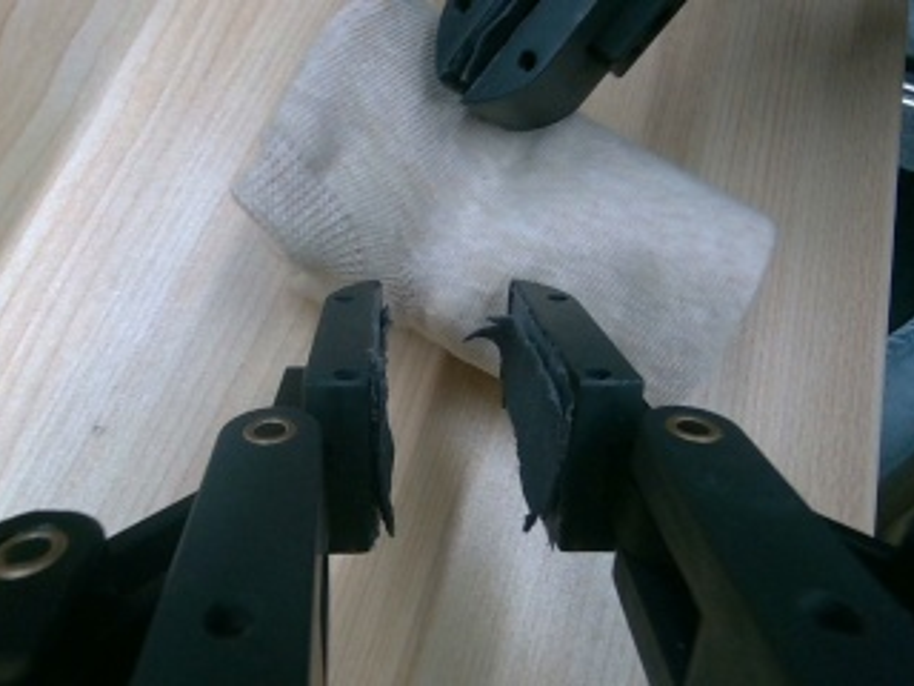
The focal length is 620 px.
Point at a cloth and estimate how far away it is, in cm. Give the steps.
Pixel: (404, 195)
Endpoints: (285, 95), (713, 364)
Apparent size = √((713 − 285)² + (364 − 95)²) = 506 px
Physical size ≈ 8.4 cm
Depth = focal length × physical size ÷ apparent size = 620 × 8.4 ÷ 506 = 10.3 cm
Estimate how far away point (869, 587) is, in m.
0.049
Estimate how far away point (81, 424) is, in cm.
12.8
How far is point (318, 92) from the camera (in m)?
0.108
